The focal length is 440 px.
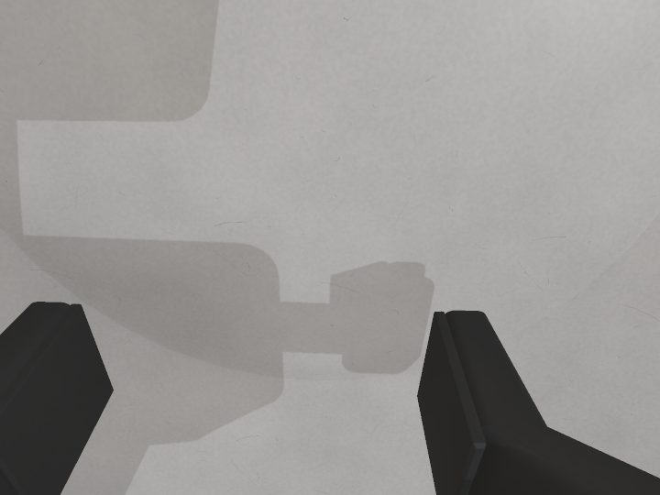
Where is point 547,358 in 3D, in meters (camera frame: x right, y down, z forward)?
(0.052, 0.027, 0.104)

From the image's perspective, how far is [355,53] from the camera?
71mm

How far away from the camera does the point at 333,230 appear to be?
0.090 m

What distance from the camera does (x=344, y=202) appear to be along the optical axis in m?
0.086

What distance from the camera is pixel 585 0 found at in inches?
2.58

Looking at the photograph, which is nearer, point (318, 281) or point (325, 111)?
point (325, 111)

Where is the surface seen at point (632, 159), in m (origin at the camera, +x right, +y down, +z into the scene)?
(0.055, -0.016, 0.079)

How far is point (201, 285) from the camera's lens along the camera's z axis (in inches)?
3.92

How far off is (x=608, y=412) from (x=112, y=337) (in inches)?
4.80

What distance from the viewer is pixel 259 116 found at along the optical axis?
0.077 meters

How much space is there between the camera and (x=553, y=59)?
7.0 centimetres

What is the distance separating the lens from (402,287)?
0.098m

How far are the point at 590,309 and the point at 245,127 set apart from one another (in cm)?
8.4

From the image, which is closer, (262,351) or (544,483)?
(544,483)

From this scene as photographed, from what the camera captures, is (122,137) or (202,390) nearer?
(122,137)

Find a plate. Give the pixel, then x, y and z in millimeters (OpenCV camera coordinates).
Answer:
[333,224], at (1, -5, 89)

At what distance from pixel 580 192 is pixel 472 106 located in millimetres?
28

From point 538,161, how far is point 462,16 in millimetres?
30
